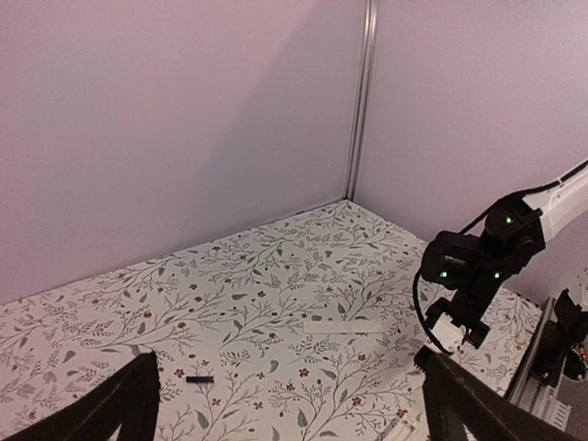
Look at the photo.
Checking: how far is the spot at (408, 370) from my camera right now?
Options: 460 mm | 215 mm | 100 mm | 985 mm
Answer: 460 mm
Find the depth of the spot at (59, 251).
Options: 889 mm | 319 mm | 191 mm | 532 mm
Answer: 532 mm
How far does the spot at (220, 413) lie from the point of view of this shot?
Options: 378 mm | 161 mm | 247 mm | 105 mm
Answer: 378 mm
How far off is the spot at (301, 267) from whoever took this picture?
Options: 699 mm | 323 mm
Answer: 699 mm
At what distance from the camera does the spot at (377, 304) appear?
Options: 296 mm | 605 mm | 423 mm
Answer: 605 mm
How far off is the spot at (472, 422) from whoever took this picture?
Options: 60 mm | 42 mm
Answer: 60 mm
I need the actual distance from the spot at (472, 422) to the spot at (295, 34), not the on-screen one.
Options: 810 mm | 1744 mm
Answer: 810 mm
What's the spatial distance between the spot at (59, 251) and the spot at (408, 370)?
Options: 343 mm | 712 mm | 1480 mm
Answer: 712 mm
